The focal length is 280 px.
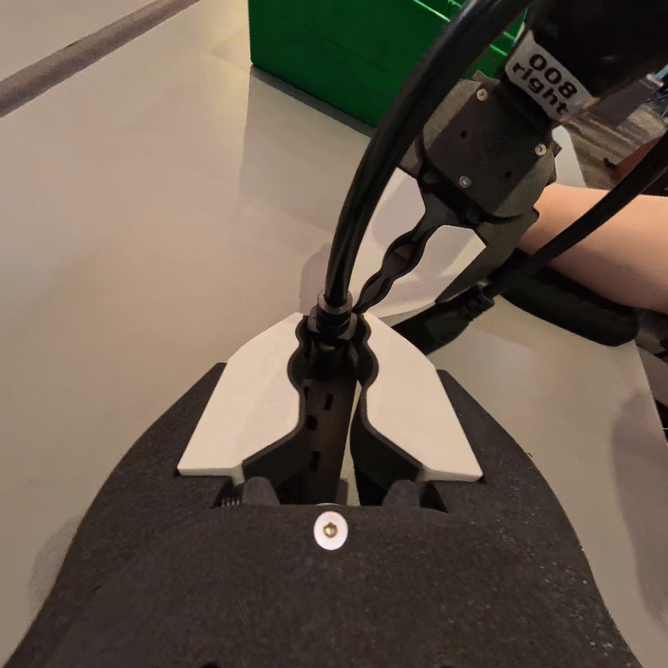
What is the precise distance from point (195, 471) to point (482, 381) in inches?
8.42

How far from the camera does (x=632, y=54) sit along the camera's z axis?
89 millimetres

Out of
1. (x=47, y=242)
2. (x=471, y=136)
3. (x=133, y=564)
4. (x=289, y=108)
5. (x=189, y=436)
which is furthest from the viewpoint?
(x=289, y=108)

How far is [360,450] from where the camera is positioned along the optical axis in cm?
7.3

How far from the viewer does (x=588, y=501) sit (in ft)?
0.659

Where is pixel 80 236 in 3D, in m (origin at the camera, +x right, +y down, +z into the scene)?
(-0.155, -0.060, 0.171)

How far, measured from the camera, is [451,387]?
3.37 inches

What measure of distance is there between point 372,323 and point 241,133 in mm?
246

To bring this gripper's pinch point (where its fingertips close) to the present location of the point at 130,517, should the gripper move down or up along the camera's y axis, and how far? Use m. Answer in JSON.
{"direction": "down", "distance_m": 0.044}

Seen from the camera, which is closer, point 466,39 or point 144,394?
point 466,39

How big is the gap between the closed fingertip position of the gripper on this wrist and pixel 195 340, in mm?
85

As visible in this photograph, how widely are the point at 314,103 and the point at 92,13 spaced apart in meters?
0.213

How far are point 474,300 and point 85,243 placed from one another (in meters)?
0.238

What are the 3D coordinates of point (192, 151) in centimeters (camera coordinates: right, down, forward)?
(-11.5, -14.8, 22.8)

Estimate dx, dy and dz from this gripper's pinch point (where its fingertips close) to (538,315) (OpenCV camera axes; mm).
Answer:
(196, -9, 124)

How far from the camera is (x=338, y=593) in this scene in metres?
0.042

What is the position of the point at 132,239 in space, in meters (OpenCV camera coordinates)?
(-0.130, -0.061, 0.181)

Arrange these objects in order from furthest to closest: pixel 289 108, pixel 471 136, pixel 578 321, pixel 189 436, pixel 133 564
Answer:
pixel 289 108
pixel 578 321
pixel 471 136
pixel 189 436
pixel 133 564

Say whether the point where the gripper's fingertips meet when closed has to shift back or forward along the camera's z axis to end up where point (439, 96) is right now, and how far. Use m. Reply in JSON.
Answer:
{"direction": "back", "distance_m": 0.088}

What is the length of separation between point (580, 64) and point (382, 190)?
106 mm

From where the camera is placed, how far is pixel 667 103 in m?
3.566

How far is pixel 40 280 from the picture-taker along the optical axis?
0.155 m

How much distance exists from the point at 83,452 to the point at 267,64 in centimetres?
38.4

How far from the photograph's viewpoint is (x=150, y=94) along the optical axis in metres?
0.240

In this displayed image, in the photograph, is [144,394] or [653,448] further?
[653,448]

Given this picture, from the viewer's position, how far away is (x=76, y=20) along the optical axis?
25.1 cm

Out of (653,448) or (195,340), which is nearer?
(195,340)
